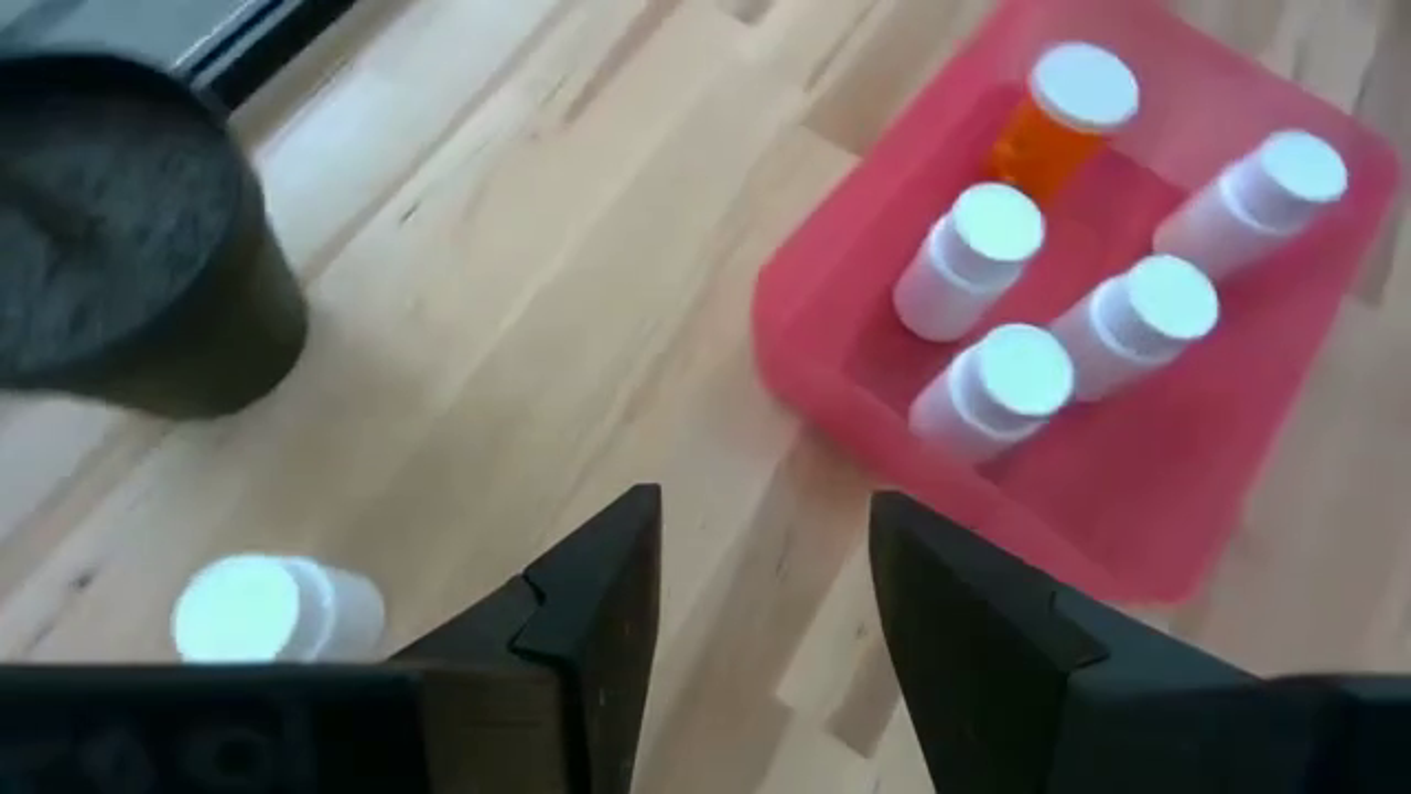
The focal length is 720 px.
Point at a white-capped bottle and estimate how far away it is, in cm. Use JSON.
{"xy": [982, 243], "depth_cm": 27.0}
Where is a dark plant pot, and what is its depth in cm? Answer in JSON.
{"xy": [199, 360], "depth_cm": 24.8}
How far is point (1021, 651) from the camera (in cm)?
6.7
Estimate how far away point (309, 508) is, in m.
0.299
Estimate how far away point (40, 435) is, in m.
0.299
